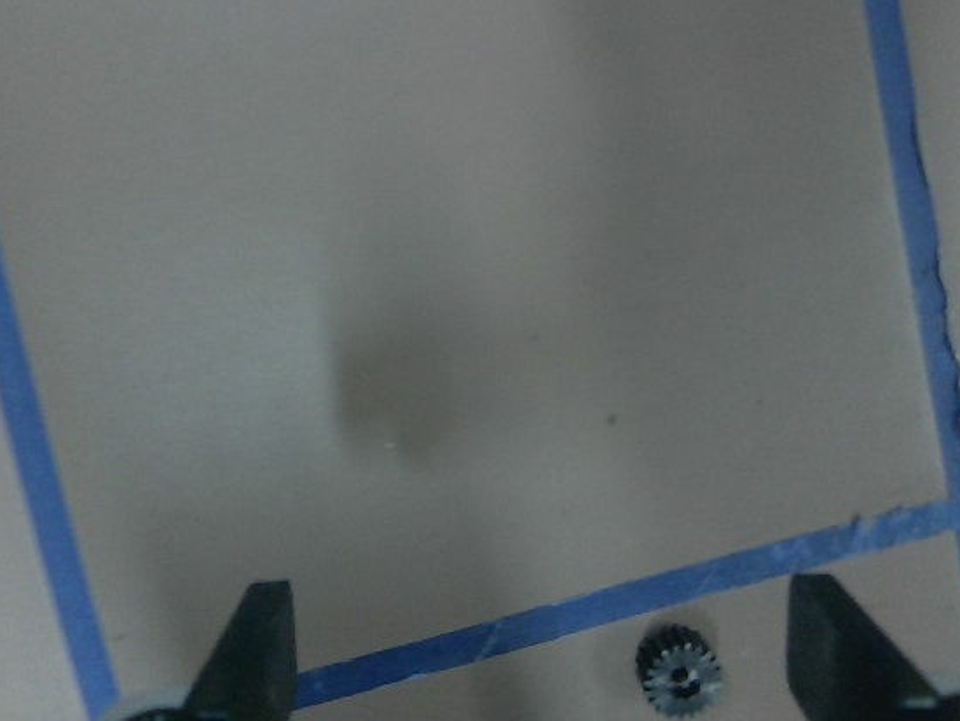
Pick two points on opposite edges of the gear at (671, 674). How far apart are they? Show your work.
Real size: about 2.2 cm
Edges: (642, 689), (712, 654)
Size in the image = sqrt((712 - 642)^2 + (689 - 654)^2) = 78 px
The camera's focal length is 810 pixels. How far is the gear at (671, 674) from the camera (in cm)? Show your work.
Depth = focal length * real size / size in the image = 810 * 2.2 / 78 = 22.8 cm
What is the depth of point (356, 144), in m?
0.21
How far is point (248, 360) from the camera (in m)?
0.21
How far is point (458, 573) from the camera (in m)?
0.22
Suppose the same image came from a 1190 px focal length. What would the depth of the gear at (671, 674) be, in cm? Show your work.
Depth = focal length * real size / size in the image = 1190 * 2.2 / 78 = 33.6 cm
